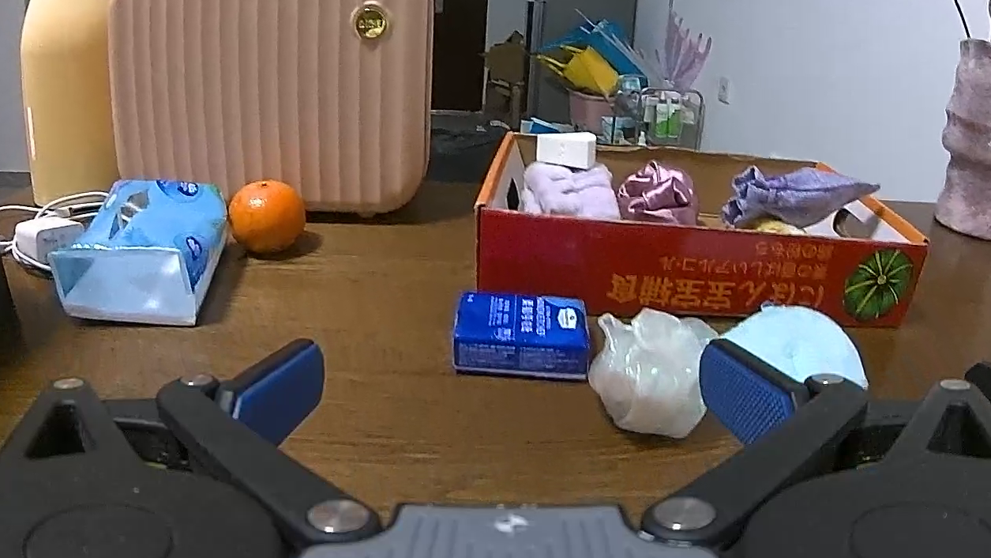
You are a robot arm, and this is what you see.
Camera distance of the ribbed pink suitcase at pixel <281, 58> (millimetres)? 449 millimetres
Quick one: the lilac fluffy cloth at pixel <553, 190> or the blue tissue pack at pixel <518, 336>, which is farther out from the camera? The lilac fluffy cloth
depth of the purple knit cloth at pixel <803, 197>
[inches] 15.2 inches
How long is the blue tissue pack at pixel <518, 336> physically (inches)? 2.8 inches
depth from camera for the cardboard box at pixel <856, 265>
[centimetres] 35.1 centimetres
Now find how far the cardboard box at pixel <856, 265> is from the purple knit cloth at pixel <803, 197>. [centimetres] 6.3 centimetres
